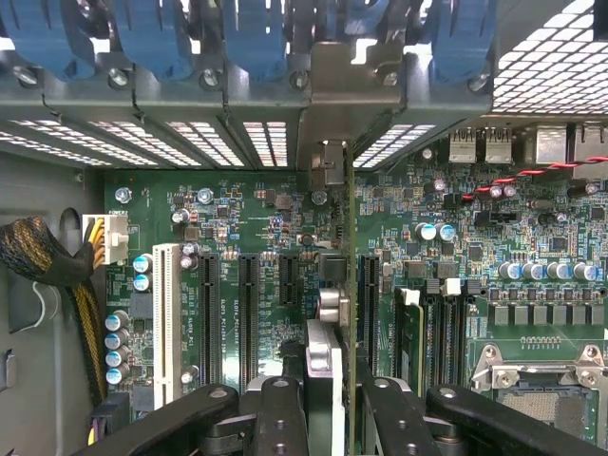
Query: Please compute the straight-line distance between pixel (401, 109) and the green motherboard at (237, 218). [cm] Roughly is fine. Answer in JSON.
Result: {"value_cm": 12}
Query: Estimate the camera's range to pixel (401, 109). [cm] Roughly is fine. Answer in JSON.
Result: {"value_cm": 9}
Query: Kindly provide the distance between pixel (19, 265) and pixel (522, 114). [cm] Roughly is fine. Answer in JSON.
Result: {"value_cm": 20}
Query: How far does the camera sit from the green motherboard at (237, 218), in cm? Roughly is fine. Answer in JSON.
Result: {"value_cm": 19}
